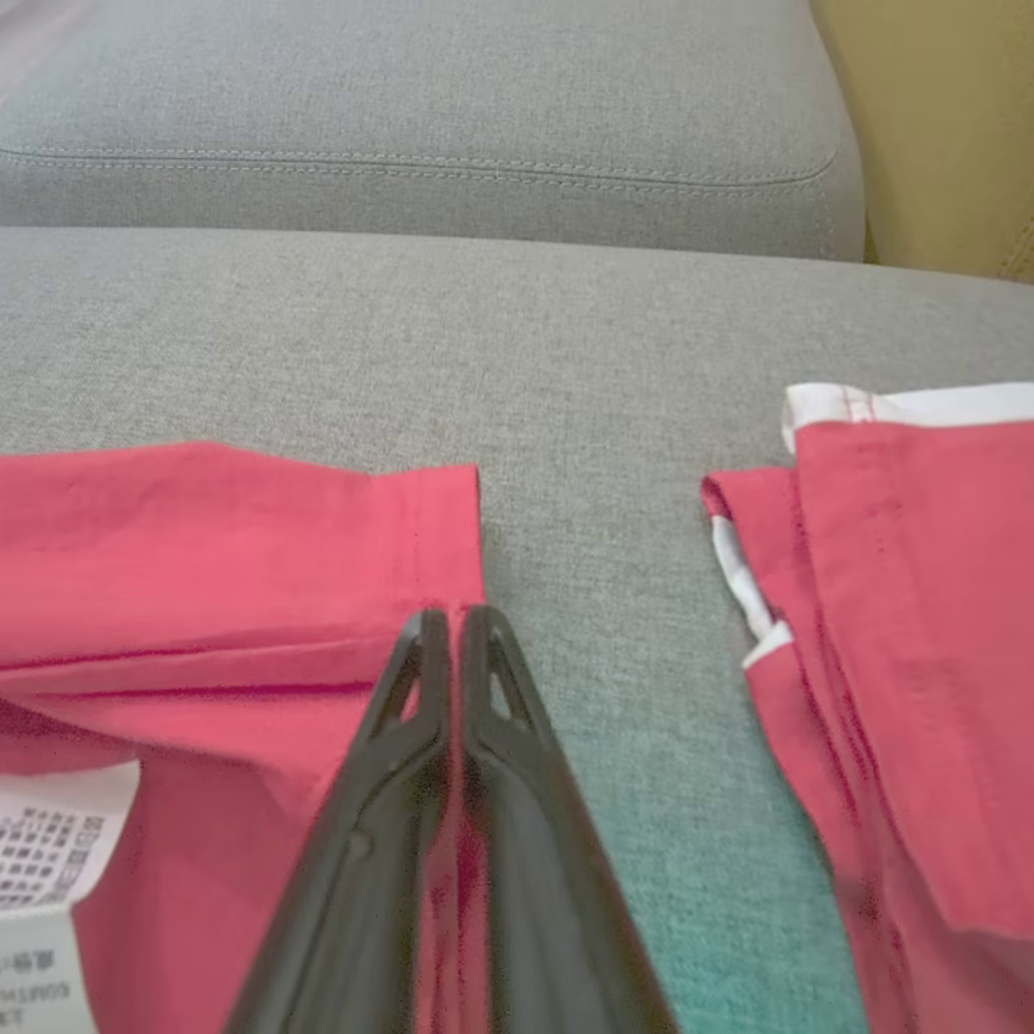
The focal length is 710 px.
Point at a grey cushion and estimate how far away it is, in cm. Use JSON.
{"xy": [415, 114], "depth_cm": 37.5}
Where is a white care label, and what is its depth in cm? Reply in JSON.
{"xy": [0, 889], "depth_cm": 9.6}
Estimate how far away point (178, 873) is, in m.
0.11
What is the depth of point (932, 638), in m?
0.12
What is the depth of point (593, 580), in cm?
15.5
